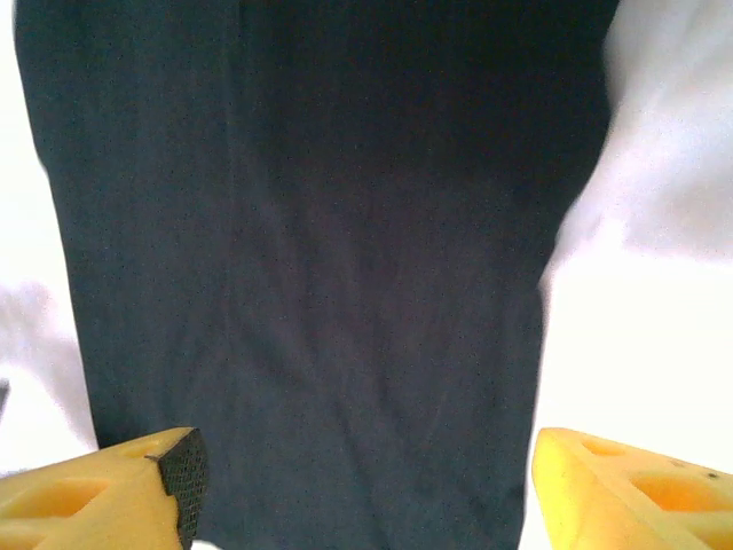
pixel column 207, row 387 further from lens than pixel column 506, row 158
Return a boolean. True
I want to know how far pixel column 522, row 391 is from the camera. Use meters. 0.15
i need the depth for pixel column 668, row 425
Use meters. 0.13
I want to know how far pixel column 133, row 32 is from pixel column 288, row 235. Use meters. 0.10
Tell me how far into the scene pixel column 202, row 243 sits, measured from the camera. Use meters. 0.19
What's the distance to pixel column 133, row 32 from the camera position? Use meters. 0.17
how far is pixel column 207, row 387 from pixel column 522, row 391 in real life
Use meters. 0.15
